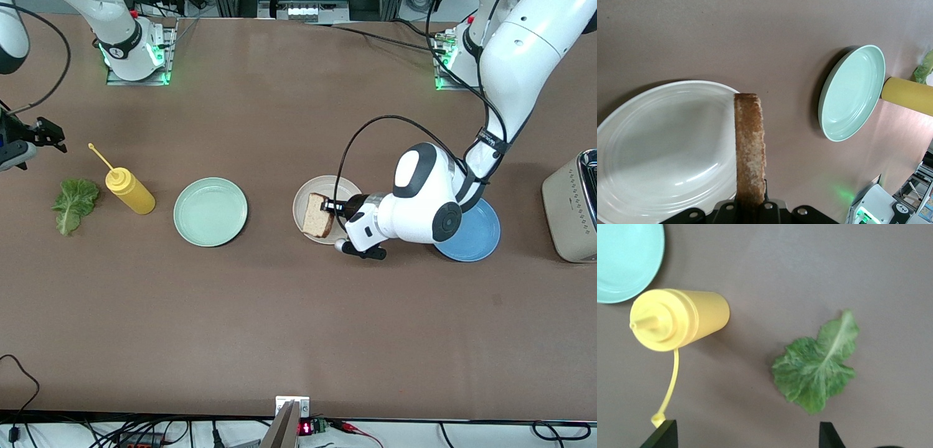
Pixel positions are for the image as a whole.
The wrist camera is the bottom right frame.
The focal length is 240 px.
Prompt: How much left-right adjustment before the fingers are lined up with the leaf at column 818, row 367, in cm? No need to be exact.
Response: Right 9 cm.

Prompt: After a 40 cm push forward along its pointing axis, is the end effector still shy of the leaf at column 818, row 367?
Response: No.

